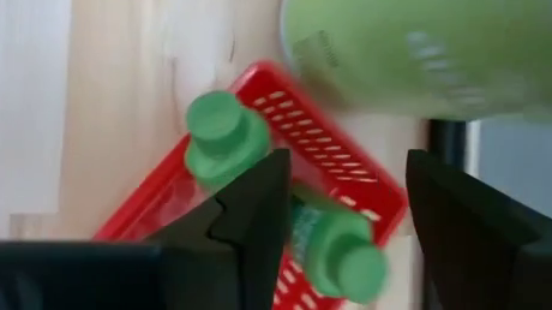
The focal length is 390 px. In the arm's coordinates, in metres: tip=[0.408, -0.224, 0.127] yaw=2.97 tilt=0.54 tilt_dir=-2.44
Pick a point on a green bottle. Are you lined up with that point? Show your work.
Green bottle: pixel (231, 142)
Spot straight below the gripper: (250, 138)
Gap right in the image ~ -0.026 m
Gap up in the image ~ 0.005 m
Image right, in the arm's axes = (cos(yaw), sin(yaw)) = (cos(2.97), sin(2.97)) = (-0.985, 0.171)
Image up, in the arm's axes = (-sin(yaw), cos(yaw)) = (-0.171, -0.985)
Move = gap right * image right + gap up * image up = -0.026 * (-0.985, 0.171) + 0.005 * (-0.171, -0.985) = (0.025, -0.009) m
Goal = tip + move = (0.408, -0.224) + (0.025, -0.009) = (0.433, -0.233) m
Length of the move = sqrt(0.025**2 + (-0.009)**2) = 0.027 m
Lined up (within 0.02 m)? 0.027 >= 0.02, so no
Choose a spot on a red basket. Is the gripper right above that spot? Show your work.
Red basket: pixel (331, 160)
Spot straight below the gripper: (250, 138)
Gap right in the image ~ 0.042 m
Gap up in the image ~ -0.012 m
Image right, in the arm's axes = (cos(yaw), sin(yaw)) = (cos(2.97), sin(2.97)) = (-0.985, 0.171)
Image up, in the arm's axes = (-sin(yaw), cos(yaw)) = (-0.171, -0.985)
Move = gap right * image right + gap up * image up = 0.042 * (-0.985, 0.171) + (-0.012) * (-0.171, -0.985) = (-0.039, 0.019) m
Goal = tip + move = (0.408, -0.224) + (-0.039, 0.019) = (0.369, -0.205) m
Length of the move = sqrt((-0.039)**2 + 0.019**2) = 0.043 m
Lined up (within 0.02 m)? 0.043 >= 0.02, so no
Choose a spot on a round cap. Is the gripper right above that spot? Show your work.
Round cap: pixel (361, 269)
Spot straight below the gripper: (250, 138)
Gap right in the image ~ 0.022 m
Gap up in the image ~ -0.044 m
Image right, in the arm's axes = (cos(yaw), sin(yaw)) = (cos(2.97), sin(2.97)) = (-0.985, 0.171)
Image up, in the arm's axes = (-sin(yaw), cos(yaw)) = (-0.171, -0.985)
Move = gap right * image right + gap up * image up = 0.022 * (-0.985, 0.171) + (-0.044) * (-0.171, -0.985) = (-0.014, 0.047) m
Goal = tip + move = (0.408, -0.224) + (-0.014, 0.047) = (0.394, -0.177) m
Length of the move = sqrt((-0.014)**2 + 0.047**2) = 0.049 m
Lined up (within 0.02 m)? 0.049 >= 0.02, so no
